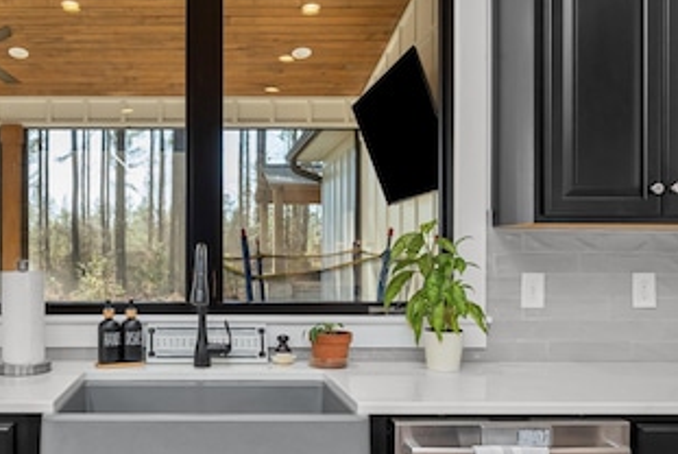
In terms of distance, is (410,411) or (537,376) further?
(537,376)

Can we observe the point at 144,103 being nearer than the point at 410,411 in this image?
No

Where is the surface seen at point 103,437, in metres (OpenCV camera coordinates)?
(-0.55, 0.49, 1.83)

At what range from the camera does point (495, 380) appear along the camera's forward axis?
2.39 meters

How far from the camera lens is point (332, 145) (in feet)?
9.65

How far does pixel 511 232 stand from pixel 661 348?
2.05ft

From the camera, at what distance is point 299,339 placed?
2.67m

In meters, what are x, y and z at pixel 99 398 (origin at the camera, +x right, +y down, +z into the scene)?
(-0.70, 0.50, 2.31)

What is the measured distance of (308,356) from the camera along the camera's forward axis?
2657 millimetres

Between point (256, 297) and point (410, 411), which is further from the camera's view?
point (256, 297)

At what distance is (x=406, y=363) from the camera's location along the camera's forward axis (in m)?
2.70

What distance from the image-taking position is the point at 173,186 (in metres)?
2.76

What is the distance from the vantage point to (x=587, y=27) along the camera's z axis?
2.46 m

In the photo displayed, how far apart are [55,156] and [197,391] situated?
101 centimetres

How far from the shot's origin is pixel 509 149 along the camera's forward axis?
2.61 metres

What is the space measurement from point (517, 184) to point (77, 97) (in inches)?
59.2

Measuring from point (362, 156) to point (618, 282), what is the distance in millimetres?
929

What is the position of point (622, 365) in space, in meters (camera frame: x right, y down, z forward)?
(0.88, 0.44, 2.78)

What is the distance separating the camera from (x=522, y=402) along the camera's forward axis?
205cm

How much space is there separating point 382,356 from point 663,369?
841mm

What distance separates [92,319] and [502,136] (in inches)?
55.8
